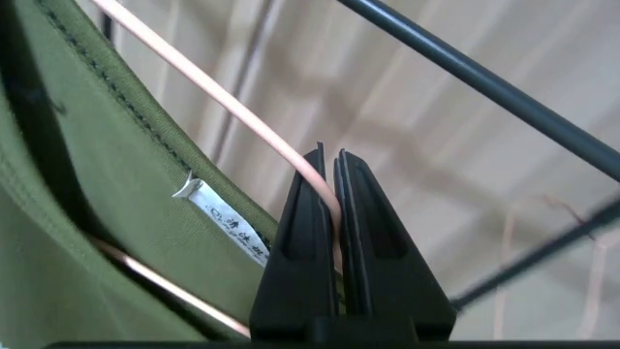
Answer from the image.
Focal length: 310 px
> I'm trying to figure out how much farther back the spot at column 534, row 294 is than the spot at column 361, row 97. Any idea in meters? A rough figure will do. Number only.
0.13
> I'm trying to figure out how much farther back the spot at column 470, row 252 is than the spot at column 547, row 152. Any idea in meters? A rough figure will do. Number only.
0.18
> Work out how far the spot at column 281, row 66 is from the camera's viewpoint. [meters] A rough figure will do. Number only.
0.57
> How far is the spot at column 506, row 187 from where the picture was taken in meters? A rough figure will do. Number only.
0.56
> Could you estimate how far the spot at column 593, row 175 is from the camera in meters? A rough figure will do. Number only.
0.49
